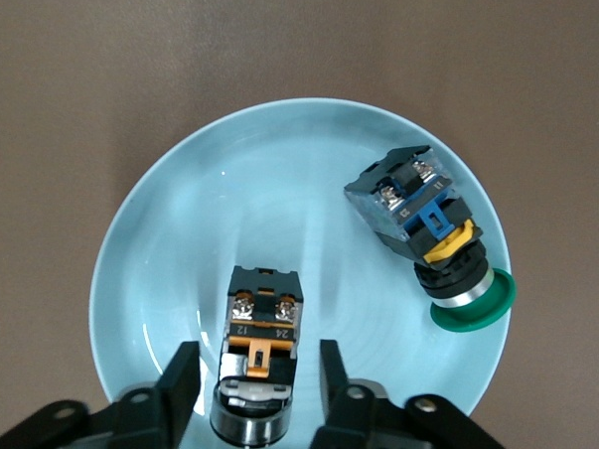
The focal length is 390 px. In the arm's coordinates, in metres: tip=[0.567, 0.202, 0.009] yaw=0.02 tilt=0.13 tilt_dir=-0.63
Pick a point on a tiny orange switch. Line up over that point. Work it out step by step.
Tiny orange switch: pixel (260, 345)
Where the gripper would land: (260, 360)
Gap right in the picture: about -0.001 m
Gap up in the picture: about 0.020 m
Picture right, in the arm's axes = (cos(yaw), sin(yaw)) = (cos(0.02), sin(0.02)) = (1.000, 0.020)
Picture up, in the arm's axes = (-sin(yaw), cos(yaw)) = (-0.020, 1.000)
Move = gap right * picture right + gap up * picture up = -0.001 * (1.000, 0.020) + 0.020 * (-0.020, 1.000) = (-0.001, 0.020) m
Target = tip + move = (0.567, 0.202) + (-0.001, 0.020) = (0.566, 0.222) m
Distance to move = sqrt((-0.001)^2 + 0.020^2) = 0.02002 m
Already lined up (within 0.02 m)? 0.02002 >= 0.02, so no
